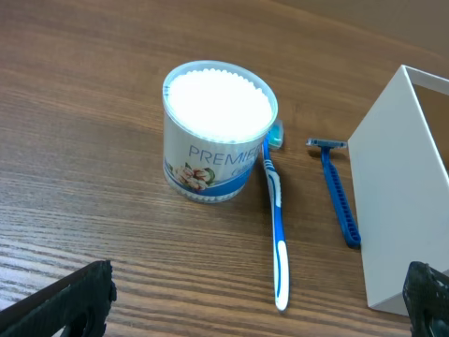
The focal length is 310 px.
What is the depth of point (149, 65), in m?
0.341
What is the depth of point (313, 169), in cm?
30.7
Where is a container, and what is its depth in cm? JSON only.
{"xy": [209, 162], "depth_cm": 20.8}
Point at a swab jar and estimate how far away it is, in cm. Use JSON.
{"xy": [219, 101], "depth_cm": 21.0}
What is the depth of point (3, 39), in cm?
30.5
